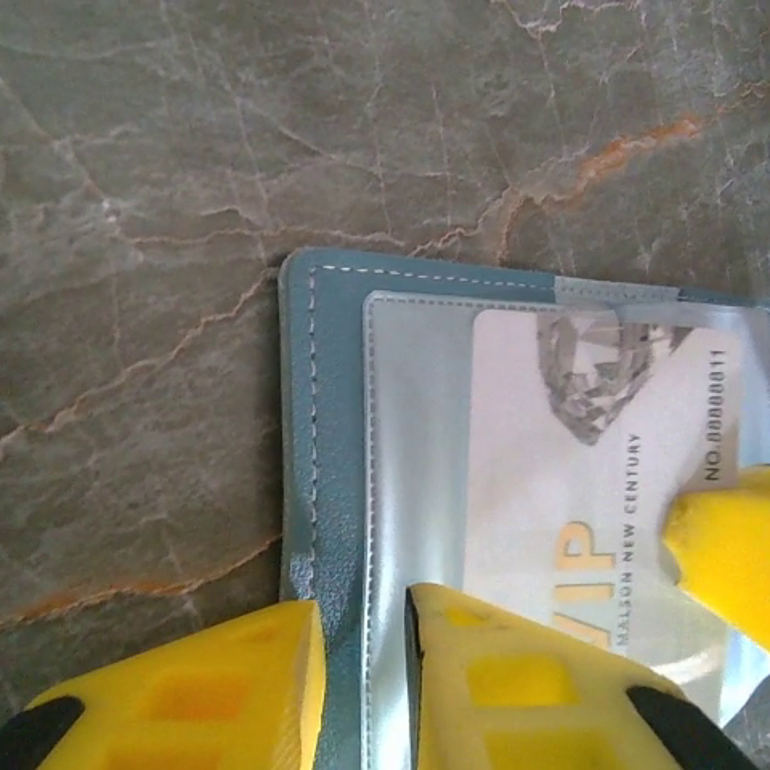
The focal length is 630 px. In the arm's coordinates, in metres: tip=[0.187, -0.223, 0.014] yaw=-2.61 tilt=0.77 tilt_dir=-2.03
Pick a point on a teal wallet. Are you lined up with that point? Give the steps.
Teal wallet: pixel (320, 482)
Where the gripper would land if lowered vertically: (364, 618)
Error right in the image ≈ -0.006 m
Error up in the image ≈ 0.021 m
Image right, in the arm's axes = (cos(yaw), sin(yaw)) = (cos(-2.61), sin(-2.61)) = (-0.862, -0.507)
Image up, in the arm's axes = (-sin(yaw), cos(yaw)) = (0.507, -0.862)
Move = error right × image right + error up × image up = -0.006 × (-0.862, -0.507) + 0.021 × (0.507, -0.862) = (0.016, -0.015) m
Goal = tip + move = (0.187, -0.223) + (0.016, -0.015) = (0.203, -0.238) m
Distance to move = √(0.016² + (-0.015)²) = 0.022 m
Lined up (within 0.02 m)? 0.022 ≥ 0.02, so no
